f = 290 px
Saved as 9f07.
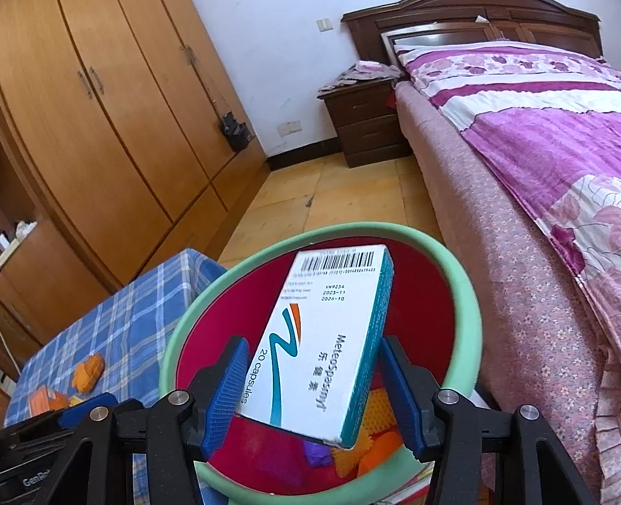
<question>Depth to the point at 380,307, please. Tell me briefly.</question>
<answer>Its depth is about 11 cm.</answer>
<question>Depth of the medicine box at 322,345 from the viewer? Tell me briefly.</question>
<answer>11 cm, roughly.</answer>
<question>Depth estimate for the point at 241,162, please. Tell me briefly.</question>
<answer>Estimated at 182 cm.</answer>
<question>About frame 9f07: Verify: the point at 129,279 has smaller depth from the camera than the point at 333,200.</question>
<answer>yep</answer>
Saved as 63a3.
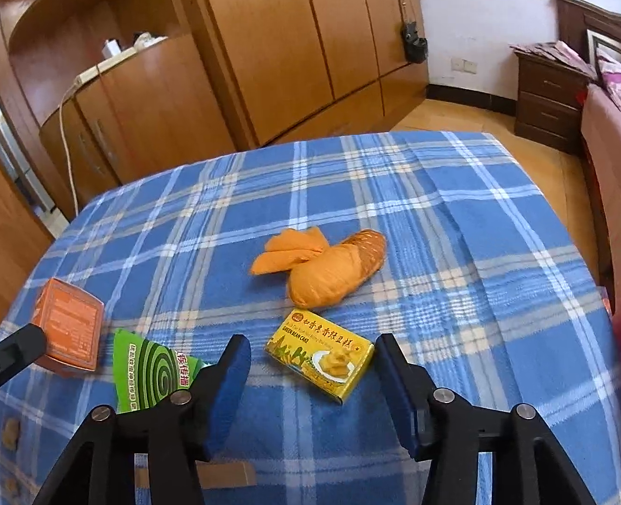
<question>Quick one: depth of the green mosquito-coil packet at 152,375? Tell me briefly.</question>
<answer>The green mosquito-coil packet at 152,375 sits about 13 cm away.</answer>
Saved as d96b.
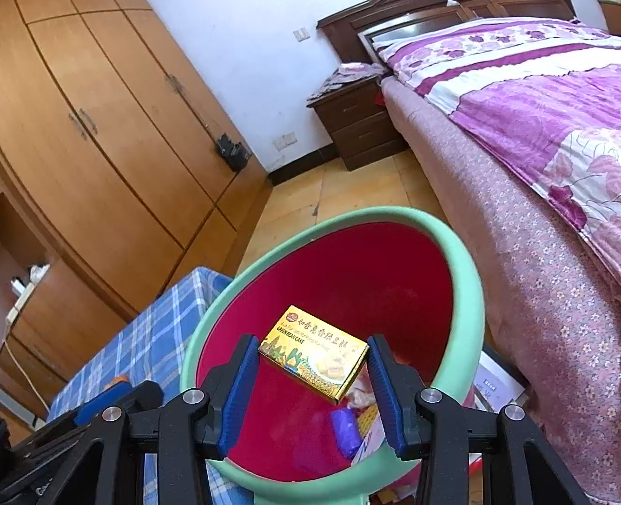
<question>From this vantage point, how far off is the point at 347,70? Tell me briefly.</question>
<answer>149 cm or so.</answer>
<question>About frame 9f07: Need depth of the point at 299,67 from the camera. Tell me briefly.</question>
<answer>That's 168 cm.</answer>
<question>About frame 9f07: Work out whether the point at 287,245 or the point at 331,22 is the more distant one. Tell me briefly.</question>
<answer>That's the point at 331,22.</answer>
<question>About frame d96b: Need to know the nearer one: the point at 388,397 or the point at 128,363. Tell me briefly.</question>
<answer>Going with the point at 388,397.</answer>
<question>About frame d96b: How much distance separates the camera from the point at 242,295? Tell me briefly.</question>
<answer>The camera is 29 cm from the point at 242,295.</answer>
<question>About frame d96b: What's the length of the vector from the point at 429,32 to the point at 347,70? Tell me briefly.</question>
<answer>58 cm or so.</answer>
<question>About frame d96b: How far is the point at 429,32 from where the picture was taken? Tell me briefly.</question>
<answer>Roughly 123 cm.</answer>
